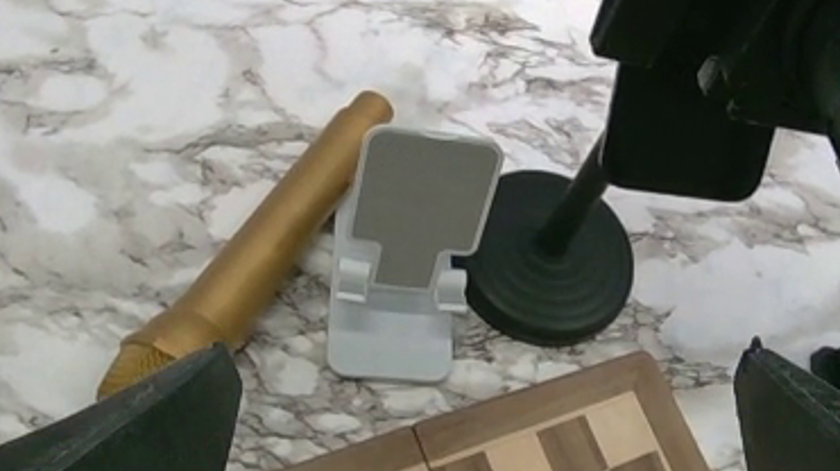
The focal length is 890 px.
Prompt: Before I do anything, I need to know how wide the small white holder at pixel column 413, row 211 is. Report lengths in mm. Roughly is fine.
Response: 61mm

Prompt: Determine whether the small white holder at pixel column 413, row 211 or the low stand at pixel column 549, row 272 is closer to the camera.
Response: The small white holder

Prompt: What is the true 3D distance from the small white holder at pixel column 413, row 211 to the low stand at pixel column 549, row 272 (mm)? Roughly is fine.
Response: 113mm

